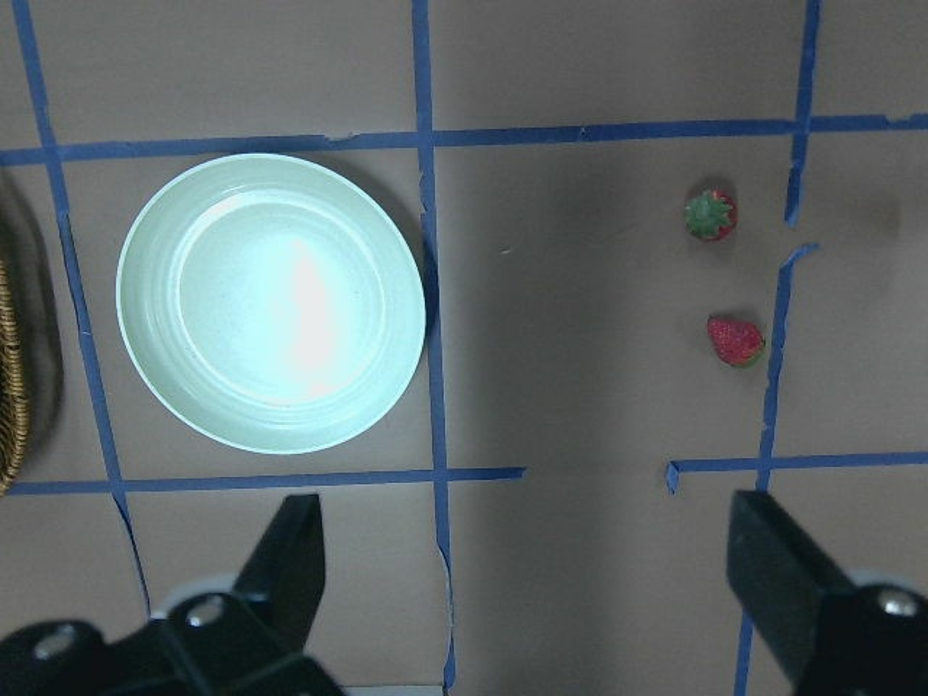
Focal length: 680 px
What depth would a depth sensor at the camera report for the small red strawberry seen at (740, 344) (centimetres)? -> approx. 44.8cm
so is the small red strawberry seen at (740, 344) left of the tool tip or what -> no
